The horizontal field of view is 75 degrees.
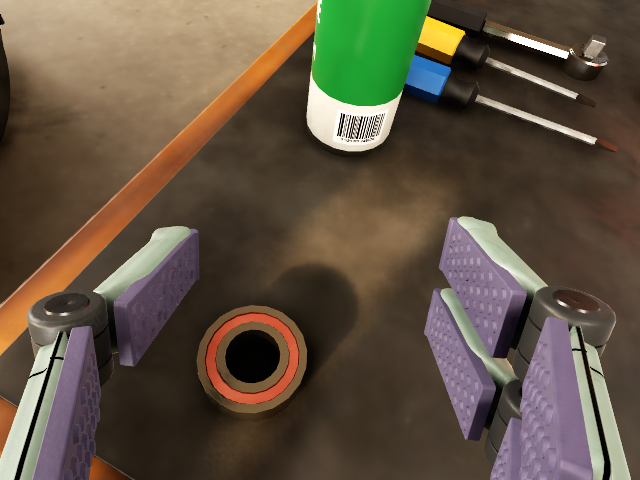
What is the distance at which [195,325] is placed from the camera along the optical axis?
22.5cm

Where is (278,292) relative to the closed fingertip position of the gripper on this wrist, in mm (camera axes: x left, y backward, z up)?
(23, -111, -16)

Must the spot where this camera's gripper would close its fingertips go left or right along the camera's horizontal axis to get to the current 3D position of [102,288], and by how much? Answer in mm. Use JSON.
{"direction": "left", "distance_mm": 51}

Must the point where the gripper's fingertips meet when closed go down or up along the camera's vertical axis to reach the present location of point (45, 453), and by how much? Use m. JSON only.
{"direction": "down", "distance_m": 0.016}

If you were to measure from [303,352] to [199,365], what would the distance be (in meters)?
0.049

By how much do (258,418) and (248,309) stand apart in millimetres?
52

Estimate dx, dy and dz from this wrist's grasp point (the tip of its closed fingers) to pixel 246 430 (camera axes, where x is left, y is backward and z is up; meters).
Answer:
(0.034, -0.070, -0.077)

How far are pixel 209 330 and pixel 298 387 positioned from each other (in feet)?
0.167

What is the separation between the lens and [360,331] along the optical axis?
0.765ft

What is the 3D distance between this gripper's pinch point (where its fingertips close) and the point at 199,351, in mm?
96

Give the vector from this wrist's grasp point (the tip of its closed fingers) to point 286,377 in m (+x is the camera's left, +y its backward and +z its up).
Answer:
(0.014, -0.067, -0.051)

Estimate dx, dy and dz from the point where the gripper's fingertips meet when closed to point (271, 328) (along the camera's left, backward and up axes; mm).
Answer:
(23, -78, -30)

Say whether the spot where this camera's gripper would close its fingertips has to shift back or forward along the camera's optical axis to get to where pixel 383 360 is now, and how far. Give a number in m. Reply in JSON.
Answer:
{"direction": "forward", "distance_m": 0.096}

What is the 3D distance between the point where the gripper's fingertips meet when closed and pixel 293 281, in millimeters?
117

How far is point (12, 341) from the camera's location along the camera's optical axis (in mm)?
213

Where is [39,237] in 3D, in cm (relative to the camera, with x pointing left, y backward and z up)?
(80.0, -119.6, 0.7)

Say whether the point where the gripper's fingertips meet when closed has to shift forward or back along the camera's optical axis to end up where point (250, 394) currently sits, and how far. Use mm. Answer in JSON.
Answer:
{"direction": "forward", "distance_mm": 61}

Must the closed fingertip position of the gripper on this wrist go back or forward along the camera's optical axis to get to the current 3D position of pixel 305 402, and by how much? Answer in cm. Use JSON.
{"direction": "forward", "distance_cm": 8.0}

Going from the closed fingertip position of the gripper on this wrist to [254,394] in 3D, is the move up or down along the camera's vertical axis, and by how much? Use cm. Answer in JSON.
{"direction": "down", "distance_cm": 5.7}

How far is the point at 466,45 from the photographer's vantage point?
0.367 meters
